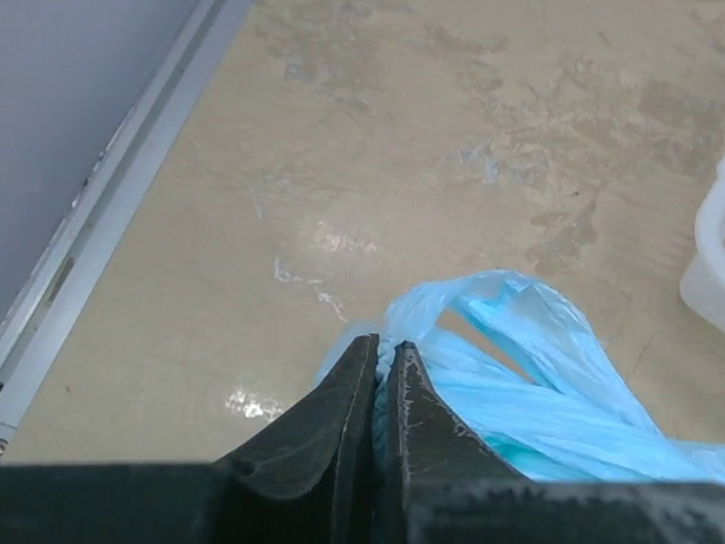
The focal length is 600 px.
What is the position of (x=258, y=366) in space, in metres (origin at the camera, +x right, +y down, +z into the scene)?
(-0.064, 0.059, 0.382)

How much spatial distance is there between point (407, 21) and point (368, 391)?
433mm

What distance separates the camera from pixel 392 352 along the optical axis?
0.437ft

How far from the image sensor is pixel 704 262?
0.299 meters

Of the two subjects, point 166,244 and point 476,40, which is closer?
point 166,244

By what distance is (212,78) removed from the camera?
0.454 metres

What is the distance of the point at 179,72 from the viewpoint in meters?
0.468

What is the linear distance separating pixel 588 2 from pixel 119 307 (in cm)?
44.2

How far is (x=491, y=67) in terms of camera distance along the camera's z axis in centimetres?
46.3

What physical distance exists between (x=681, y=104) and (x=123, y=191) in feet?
1.425

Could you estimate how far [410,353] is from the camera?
12.9cm

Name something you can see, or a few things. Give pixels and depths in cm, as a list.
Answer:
- metal rail (98, 208): 43.6 cm

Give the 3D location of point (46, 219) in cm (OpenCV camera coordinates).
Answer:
(-21.9, -3.7, 43.2)

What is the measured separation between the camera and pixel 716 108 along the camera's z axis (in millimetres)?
454

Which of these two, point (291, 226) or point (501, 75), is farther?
point (501, 75)

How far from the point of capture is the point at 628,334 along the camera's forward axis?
39.1cm

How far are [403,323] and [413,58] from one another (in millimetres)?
346

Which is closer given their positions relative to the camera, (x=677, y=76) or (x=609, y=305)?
(x=609, y=305)
